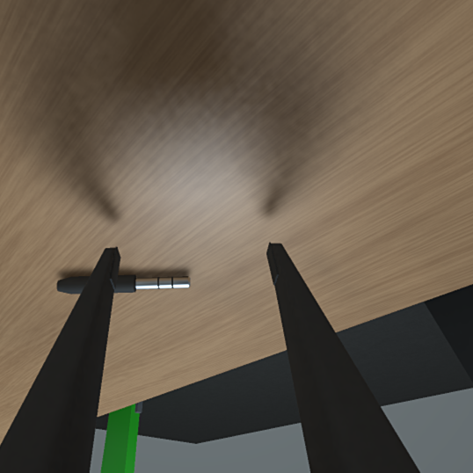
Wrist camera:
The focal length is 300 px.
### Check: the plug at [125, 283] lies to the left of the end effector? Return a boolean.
true

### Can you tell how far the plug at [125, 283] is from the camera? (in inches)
about 6.3 inches

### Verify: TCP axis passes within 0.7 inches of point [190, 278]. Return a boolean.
false

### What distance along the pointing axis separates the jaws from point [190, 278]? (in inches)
about 0.6 inches

